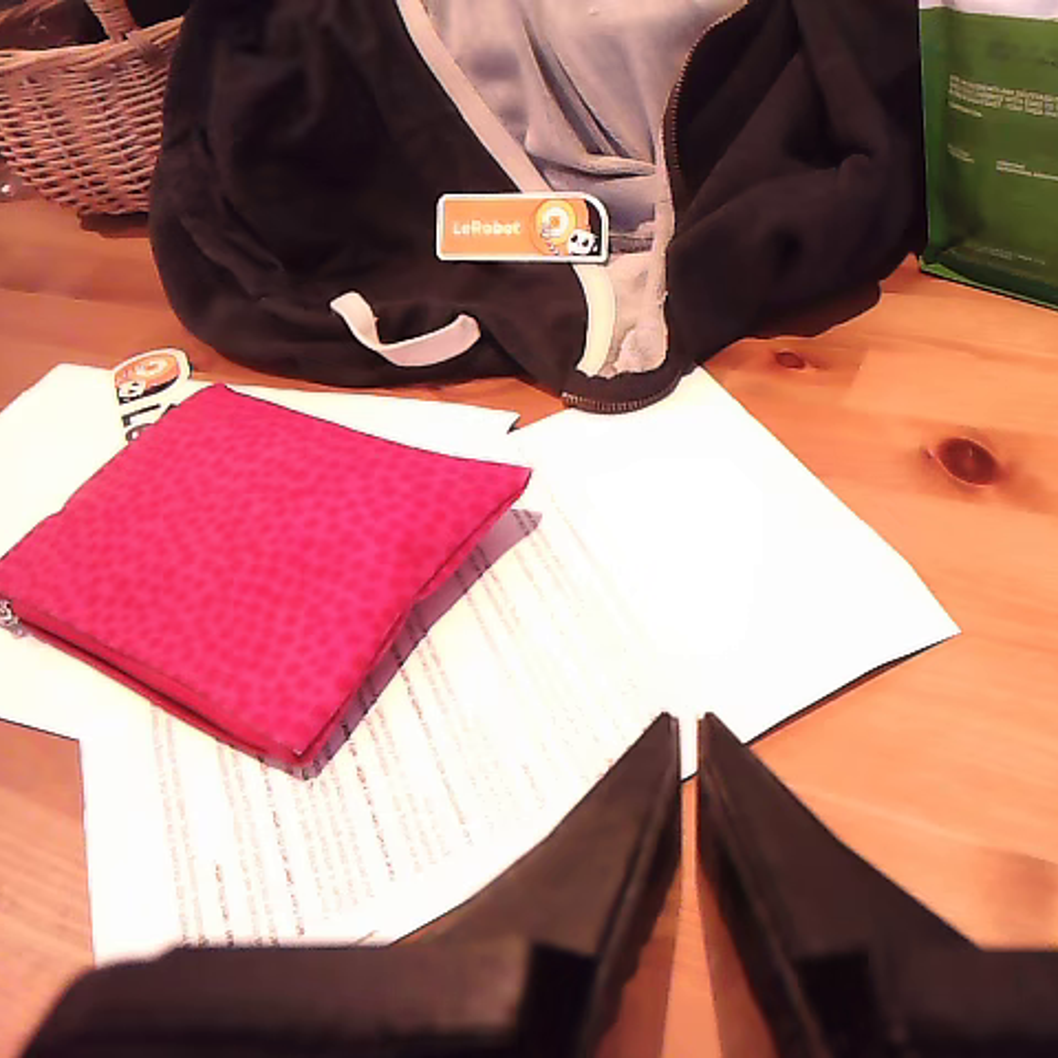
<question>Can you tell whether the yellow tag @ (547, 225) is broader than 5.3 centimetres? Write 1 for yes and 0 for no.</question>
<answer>0</answer>
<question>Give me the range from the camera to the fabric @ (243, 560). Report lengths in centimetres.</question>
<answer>38.2</answer>
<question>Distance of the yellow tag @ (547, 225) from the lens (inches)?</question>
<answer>21.3</answer>
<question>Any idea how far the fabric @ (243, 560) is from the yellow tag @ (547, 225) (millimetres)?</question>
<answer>256</answer>
